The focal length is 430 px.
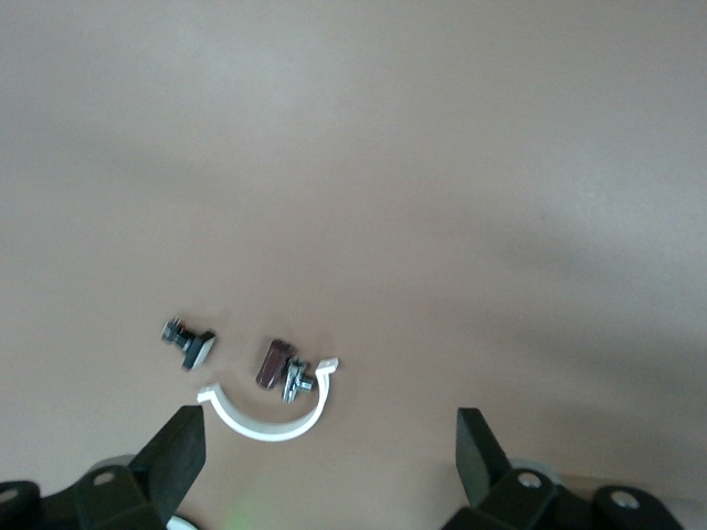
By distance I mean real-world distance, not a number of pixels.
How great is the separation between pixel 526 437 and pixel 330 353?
0.935 ft

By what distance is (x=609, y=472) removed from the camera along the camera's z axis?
0.572 meters

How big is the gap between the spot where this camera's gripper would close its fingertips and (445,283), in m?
0.379

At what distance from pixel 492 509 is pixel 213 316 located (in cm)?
52.1

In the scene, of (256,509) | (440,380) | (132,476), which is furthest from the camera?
(256,509)

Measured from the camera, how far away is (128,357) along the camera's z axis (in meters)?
0.596

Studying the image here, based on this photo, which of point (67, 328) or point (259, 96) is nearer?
point (259, 96)

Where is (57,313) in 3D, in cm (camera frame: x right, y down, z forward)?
(-41.5, 6.0, 58.8)

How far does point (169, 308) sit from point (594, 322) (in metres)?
0.541

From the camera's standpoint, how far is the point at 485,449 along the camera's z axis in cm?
11.8

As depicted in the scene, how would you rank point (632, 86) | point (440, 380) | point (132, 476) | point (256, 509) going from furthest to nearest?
point (256, 509) > point (440, 380) > point (632, 86) > point (132, 476)

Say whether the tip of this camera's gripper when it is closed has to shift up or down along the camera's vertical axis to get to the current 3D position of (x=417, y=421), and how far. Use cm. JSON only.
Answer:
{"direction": "down", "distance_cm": 14.3}

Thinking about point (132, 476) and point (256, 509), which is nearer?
point (132, 476)

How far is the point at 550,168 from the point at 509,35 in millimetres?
146

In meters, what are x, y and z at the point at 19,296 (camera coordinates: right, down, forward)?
(-0.467, 0.037, 0.587)

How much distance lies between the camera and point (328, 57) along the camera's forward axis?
0.464 m

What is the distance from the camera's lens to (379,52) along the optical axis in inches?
18.02

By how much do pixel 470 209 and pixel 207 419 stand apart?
0.462m

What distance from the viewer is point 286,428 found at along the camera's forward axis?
23.15 inches

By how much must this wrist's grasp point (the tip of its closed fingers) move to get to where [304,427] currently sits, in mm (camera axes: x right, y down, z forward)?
(-60, 150, 410)

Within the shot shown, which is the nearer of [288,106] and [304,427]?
[288,106]

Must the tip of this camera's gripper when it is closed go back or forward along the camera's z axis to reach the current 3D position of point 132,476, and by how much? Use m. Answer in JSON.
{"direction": "back", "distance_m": 0.052}

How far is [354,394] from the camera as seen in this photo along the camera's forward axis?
57.6cm

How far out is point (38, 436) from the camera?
0.651 metres

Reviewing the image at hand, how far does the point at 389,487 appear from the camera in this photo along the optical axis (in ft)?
2.011

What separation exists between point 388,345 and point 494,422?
179 millimetres

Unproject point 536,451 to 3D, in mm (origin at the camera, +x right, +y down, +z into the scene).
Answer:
(242, 245, 574)
